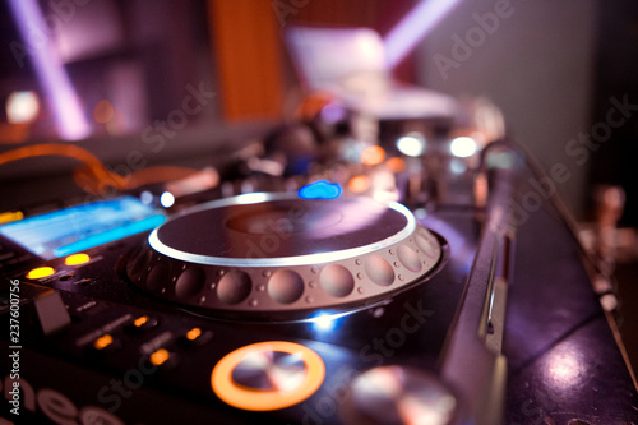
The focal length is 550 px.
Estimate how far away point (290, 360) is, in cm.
27.1
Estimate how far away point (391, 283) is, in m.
0.35
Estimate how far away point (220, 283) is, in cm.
33.3
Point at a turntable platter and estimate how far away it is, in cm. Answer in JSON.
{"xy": [285, 253], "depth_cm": 35.1}
